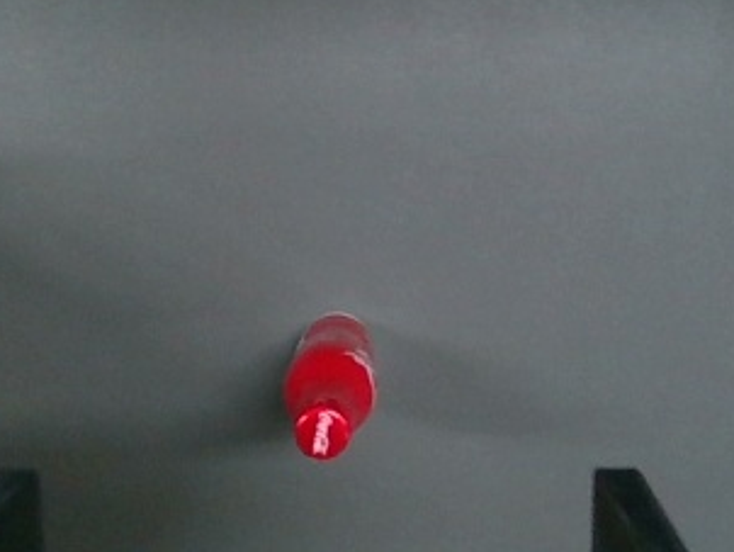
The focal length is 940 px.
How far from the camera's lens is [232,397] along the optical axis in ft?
2.17

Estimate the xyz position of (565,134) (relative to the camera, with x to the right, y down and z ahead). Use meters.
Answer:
(0.136, -0.098, 0.638)

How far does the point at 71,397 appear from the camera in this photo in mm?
659

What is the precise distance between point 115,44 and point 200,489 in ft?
1.02

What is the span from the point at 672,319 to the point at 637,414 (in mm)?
70

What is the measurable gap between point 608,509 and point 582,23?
0.55m

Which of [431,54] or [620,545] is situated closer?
[620,545]

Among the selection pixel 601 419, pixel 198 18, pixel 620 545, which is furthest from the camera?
pixel 601 419

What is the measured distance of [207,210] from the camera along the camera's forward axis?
64.2cm

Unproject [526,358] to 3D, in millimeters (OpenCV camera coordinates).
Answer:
(110, 56, 659)

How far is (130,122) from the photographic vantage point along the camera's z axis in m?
0.63

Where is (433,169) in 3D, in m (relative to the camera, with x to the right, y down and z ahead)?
(0.046, -0.074, 0.640)

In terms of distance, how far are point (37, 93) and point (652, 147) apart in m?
0.42

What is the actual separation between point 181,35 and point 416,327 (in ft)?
0.84

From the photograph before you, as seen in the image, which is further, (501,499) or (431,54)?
(501,499)

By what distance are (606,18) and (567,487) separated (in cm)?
32.6

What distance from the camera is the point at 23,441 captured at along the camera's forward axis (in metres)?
0.66

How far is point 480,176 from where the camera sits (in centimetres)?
64.1

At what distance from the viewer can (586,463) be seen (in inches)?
26.35

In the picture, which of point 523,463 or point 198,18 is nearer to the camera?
point 198,18

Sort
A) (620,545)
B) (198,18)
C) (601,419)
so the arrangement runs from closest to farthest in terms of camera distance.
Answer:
(620,545), (198,18), (601,419)

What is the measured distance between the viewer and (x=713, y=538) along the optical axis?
0.68 m

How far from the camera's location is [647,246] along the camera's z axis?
649 millimetres
